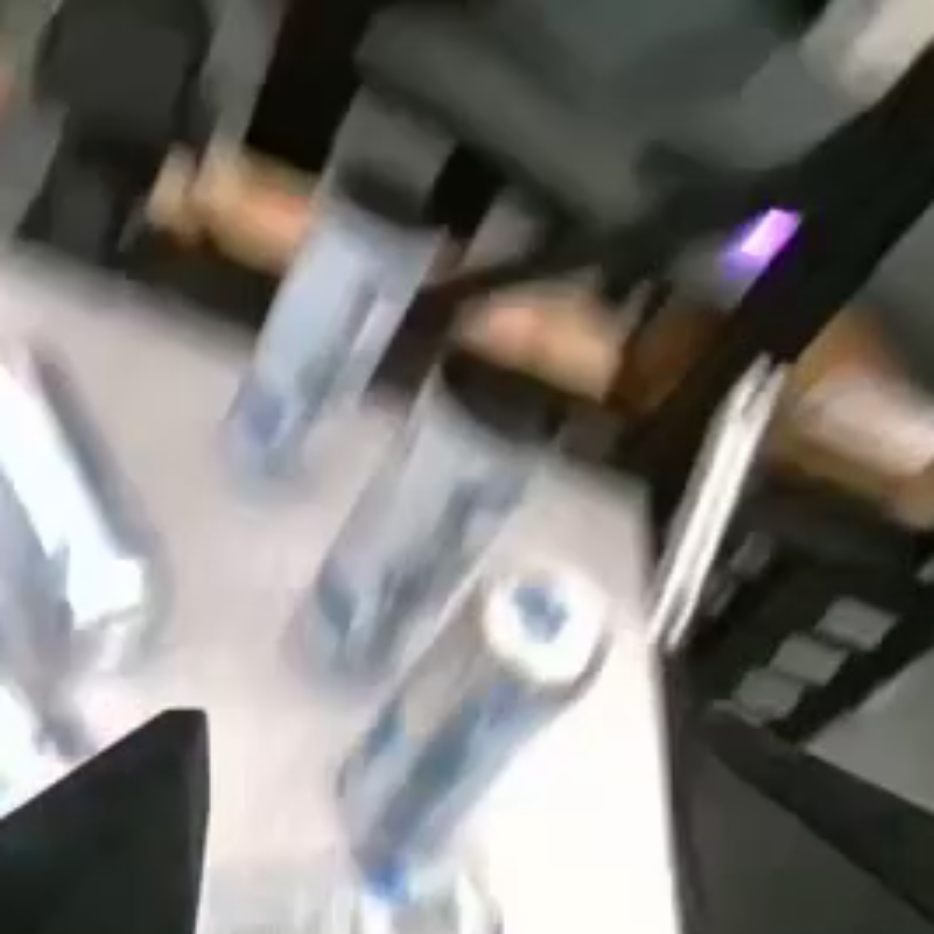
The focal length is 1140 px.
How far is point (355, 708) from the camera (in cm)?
51.8
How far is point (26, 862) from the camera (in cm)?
7.2
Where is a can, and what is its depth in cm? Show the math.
Position in the image: (498, 680)
Edge pixels: (411, 673), (513, 758)
Size in the image = √((513 - 411)² + (758 - 673)²) = 133 px
Physical size ≈ 4.9 cm
Distance from the camera = focal length × physical size / size in the image = 1140 × 4.9 / 133 = 42.0 cm
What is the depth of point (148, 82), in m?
0.53
